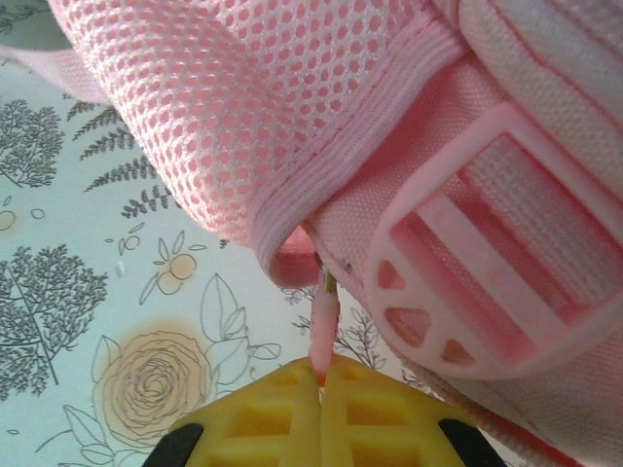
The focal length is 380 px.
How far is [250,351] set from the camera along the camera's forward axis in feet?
0.448

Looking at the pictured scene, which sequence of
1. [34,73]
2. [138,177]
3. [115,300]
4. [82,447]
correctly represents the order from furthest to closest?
1. [34,73]
2. [138,177]
3. [115,300]
4. [82,447]

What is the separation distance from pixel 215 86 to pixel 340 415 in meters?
0.062

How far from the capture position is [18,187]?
16.5 centimetres

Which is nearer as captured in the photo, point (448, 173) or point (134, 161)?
point (448, 173)

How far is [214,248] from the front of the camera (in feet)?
0.502

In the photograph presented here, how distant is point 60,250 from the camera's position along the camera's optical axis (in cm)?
15.3

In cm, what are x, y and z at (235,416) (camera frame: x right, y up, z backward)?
(-1.4, -3.3, -6.8)

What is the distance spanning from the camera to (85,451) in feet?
0.405

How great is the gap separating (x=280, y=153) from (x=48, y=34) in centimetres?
21.8

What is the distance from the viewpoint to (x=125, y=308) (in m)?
0.143

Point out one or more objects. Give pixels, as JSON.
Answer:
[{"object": "moulded buckle", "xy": [487, 263]}, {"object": "mesh side pocket", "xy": [223, 108]}]

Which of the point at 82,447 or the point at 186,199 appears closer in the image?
the point at 186,199

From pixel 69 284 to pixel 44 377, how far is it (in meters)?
0.034

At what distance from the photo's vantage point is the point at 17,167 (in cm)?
17.0

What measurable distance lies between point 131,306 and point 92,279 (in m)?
0.021

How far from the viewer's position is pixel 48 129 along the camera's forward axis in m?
0.178

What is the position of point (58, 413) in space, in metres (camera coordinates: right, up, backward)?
(-0.087, -0.061, -0.128)
